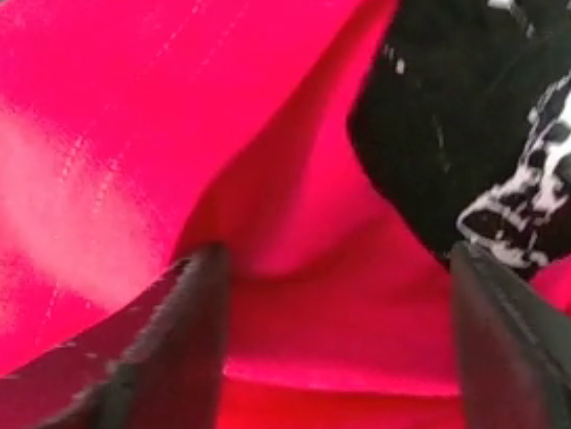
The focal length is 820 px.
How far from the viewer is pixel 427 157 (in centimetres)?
15.4

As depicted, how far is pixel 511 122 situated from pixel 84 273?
0.084m

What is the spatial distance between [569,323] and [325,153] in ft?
0.193

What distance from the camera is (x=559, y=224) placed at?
0.504 feet

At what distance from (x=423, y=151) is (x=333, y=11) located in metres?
0.032

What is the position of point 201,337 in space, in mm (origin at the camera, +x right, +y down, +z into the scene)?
(-12, 18, 126)

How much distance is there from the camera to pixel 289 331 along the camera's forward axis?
0.512ft

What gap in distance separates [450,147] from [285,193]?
3.2 centimetres

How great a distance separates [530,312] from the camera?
107mm

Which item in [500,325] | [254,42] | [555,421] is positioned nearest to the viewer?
[555,421]

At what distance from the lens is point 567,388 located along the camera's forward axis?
82 millimetres

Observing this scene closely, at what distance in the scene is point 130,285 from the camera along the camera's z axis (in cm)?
15.3

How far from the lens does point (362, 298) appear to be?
0.155 m

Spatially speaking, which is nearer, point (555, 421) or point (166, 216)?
point (555, 421)

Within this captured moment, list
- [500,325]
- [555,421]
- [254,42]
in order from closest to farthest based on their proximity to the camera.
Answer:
[555,421]
[500,325]
[254,42]

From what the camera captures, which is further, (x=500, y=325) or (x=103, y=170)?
(x=103, y=170)

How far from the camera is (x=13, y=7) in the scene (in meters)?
0.147

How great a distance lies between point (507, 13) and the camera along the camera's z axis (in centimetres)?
14.5

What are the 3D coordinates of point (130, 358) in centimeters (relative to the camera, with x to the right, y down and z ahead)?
(-1.7, 1.6, 9.5)

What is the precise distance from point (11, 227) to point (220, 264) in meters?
0.042

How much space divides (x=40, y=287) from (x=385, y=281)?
0.211 feet

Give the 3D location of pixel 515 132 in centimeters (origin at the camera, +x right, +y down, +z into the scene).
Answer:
(4.3, -1.5, 15.0)

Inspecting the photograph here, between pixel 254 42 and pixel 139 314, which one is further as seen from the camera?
pixel 254 42
